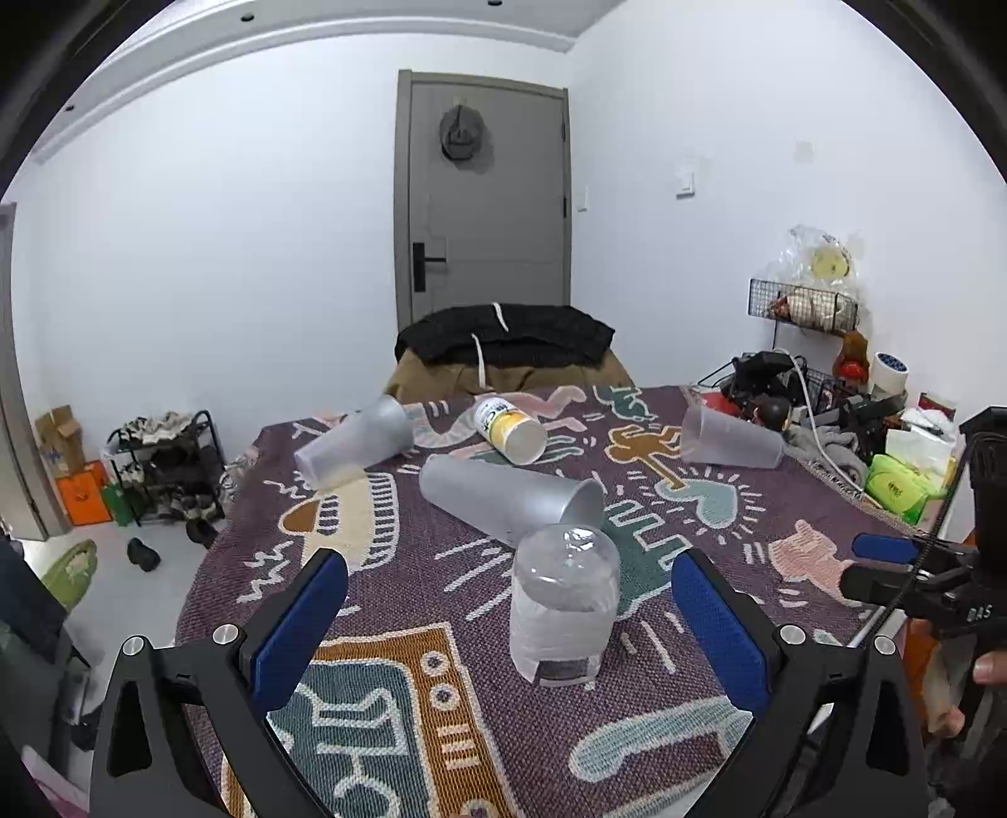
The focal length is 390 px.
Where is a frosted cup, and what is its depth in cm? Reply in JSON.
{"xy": [505, 501], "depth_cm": 32.8}
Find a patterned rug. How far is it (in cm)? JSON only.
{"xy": [410, 714], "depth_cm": 19.8}
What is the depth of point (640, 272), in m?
1.368
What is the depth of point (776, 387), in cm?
65.6
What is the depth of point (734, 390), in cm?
65.5
